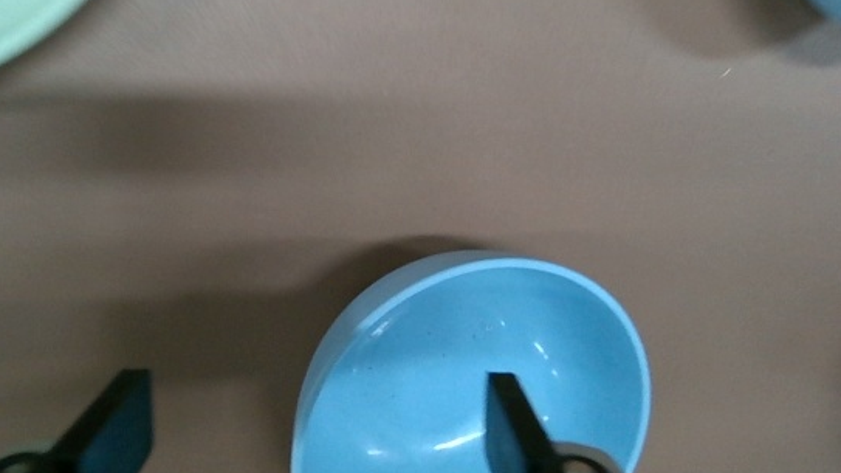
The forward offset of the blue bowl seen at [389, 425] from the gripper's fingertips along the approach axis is 0.065 m.
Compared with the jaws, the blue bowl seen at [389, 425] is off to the right.
